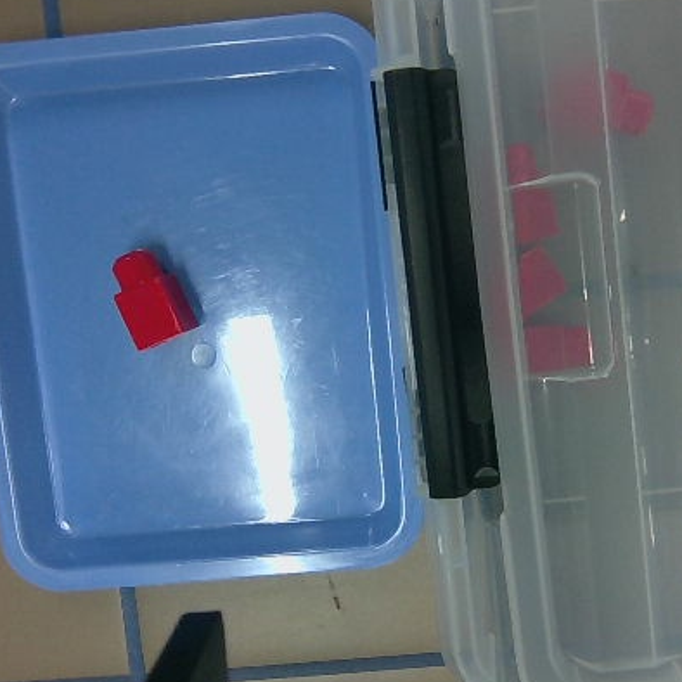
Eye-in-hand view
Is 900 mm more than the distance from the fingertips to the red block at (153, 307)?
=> yes
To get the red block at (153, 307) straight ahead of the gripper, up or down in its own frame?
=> up
